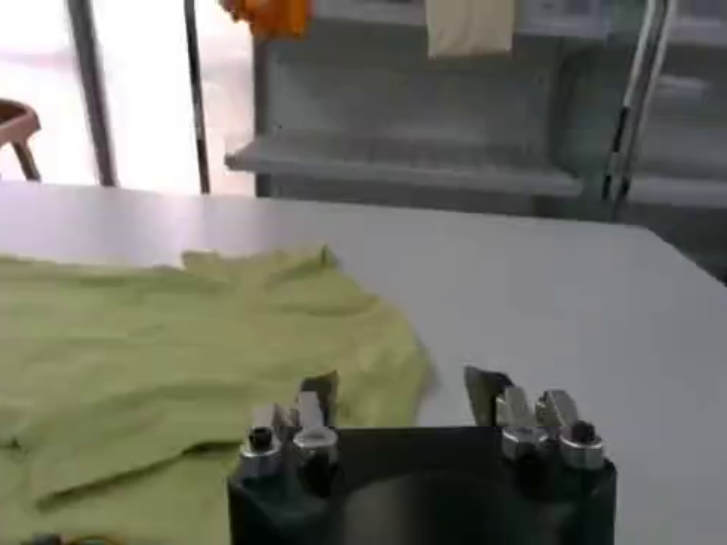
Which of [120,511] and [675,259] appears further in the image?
[675,259]

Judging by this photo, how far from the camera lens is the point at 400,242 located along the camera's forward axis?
0.59 m

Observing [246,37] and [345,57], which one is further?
[246,37]

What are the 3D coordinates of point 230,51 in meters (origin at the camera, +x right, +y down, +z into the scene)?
(-0.447, -0.743, 1.686)

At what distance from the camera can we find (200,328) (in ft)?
1.30

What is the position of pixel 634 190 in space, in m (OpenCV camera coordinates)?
(0.686, -0.208, 1.200)

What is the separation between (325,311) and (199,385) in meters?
0.14

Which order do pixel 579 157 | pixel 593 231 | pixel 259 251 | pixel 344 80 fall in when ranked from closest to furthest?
pixel 259 251, pixel 593 231, pixel 579 157, pixel 344 80

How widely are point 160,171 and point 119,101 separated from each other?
27.5 cm

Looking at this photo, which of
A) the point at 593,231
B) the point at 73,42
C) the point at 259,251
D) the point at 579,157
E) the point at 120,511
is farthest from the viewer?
the point at 73,42

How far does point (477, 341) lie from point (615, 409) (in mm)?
114

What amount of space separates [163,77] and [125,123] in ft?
0.79

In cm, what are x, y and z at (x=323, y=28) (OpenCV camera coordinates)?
(-11.5, -71.0, 144.9)

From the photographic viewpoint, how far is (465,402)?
12.80 inches

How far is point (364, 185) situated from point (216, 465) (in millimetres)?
1373

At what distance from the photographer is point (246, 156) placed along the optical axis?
126.9 cm

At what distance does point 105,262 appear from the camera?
506 millimetres

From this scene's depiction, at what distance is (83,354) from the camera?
0.36 meters

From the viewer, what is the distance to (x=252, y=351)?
1.207 ft

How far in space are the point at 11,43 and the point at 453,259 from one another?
2038 mm

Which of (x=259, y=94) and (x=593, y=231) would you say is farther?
(x=259, y=94)

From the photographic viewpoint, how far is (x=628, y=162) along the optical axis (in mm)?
1060

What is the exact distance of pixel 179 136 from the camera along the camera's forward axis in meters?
1.86
